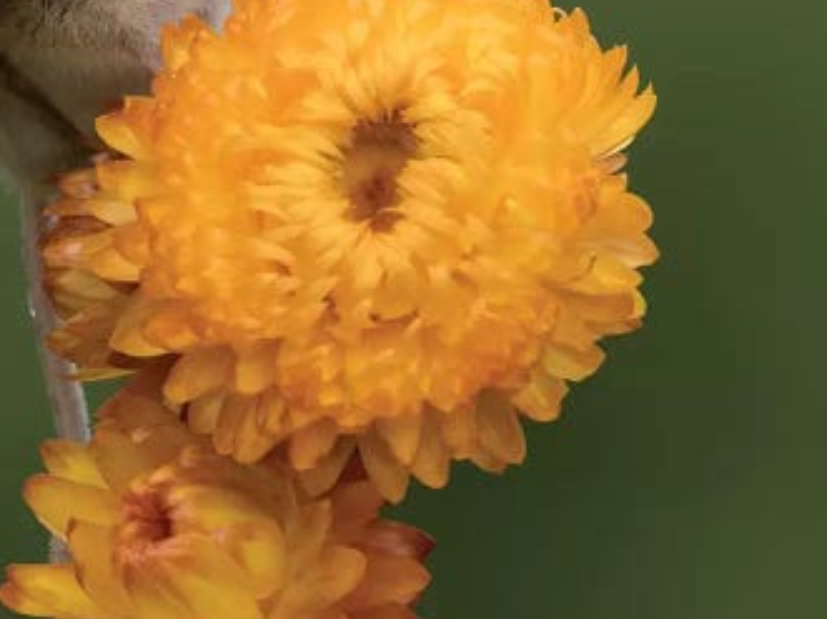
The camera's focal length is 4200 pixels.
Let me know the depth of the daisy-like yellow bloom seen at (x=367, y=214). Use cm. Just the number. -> 31.0
